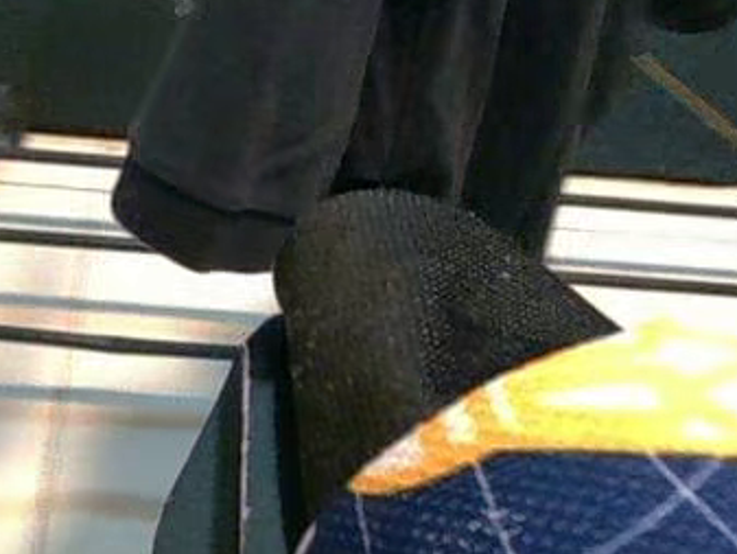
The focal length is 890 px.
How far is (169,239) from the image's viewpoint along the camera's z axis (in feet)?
1.280

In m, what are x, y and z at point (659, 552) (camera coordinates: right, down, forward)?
(0.019, 0.018, 0.062)

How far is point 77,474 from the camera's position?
82.2cm

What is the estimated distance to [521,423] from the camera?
70 mm

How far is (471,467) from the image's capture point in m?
0.070

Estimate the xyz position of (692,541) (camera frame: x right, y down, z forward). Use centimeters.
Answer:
(2.0, 1.7, 6.1)

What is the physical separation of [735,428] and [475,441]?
0.018m

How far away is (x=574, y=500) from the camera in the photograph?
0.065m

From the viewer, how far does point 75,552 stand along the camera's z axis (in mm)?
786

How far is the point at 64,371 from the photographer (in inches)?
34.33

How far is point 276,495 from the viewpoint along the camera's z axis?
75 mm

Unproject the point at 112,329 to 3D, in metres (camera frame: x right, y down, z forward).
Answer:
(-0.265, 0.055, 0.905)

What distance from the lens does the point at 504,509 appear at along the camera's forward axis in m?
0.067
